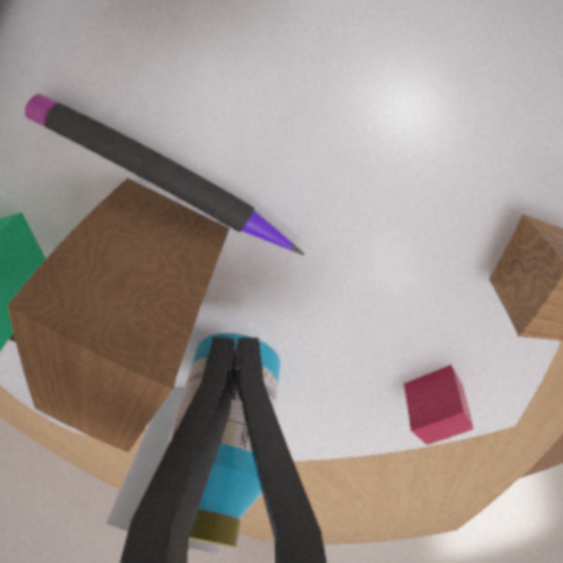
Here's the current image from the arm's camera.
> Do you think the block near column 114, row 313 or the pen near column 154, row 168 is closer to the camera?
The block
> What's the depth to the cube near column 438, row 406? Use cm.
About 15.9 cm
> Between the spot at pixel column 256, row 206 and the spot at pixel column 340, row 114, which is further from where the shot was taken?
The spot at pixel column 256, row 206
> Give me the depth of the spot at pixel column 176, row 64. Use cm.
About 8.4 cm
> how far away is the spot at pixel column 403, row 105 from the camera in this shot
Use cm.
About 8.9 cm
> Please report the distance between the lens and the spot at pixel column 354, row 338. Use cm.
About 16.1 cm
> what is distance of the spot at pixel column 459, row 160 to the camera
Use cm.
About 9.8 cm
